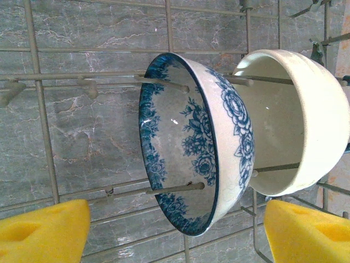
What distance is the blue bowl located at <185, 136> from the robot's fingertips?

Distance is 10.0 cm.

